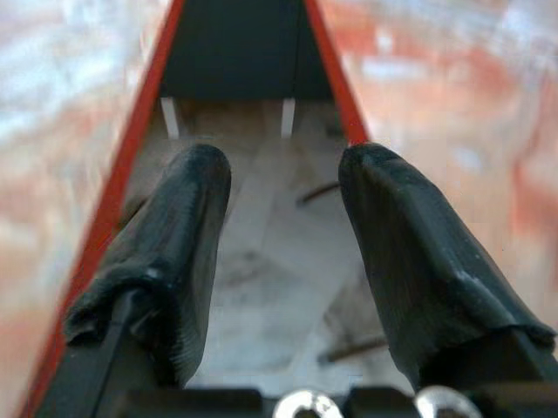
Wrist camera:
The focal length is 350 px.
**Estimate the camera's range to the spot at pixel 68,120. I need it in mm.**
171 mm

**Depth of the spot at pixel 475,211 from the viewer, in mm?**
125 mm

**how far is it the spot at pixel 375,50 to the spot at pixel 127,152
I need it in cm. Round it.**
15 cm

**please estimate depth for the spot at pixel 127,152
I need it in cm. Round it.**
17 cm

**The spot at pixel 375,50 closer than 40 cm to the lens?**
yes

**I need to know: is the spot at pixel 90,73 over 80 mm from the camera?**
yes

